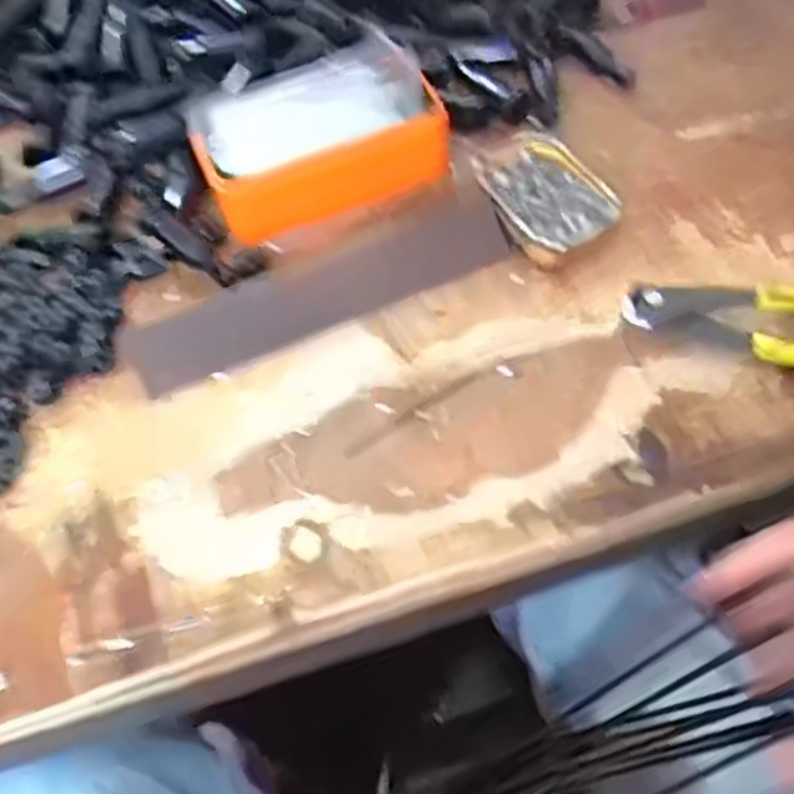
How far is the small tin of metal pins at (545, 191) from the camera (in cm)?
54.3
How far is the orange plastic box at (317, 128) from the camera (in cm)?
54.6
